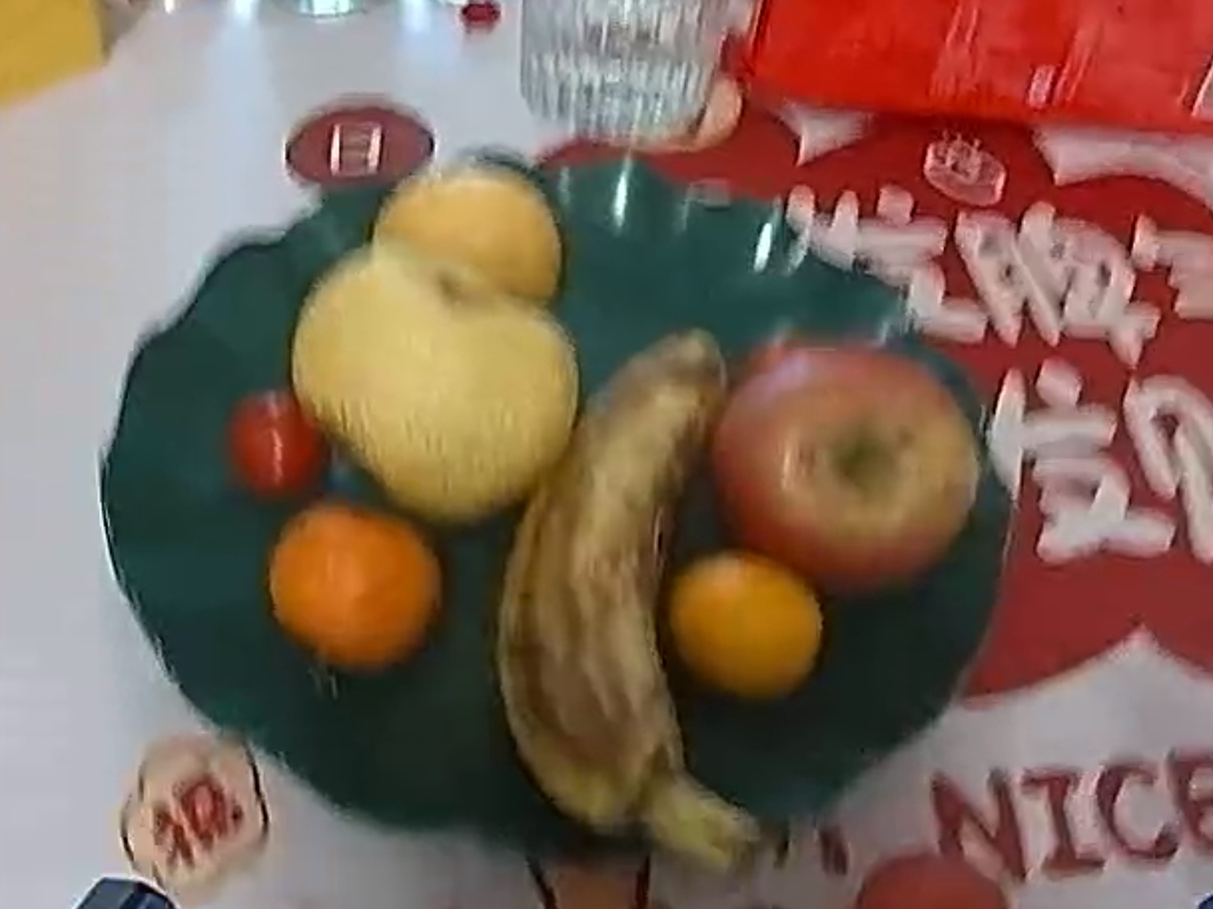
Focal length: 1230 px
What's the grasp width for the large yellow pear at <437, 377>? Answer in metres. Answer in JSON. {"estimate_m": 0.072}
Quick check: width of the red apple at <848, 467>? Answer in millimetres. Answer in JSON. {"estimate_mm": 64}
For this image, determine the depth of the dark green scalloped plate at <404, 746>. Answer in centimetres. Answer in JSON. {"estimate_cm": 27.1}
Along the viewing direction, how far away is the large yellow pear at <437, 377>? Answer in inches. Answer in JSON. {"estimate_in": 10.8}
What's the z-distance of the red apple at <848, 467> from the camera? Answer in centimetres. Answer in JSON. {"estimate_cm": 28.8}
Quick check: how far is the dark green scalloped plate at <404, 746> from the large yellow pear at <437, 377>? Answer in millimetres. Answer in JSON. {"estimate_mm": 84}
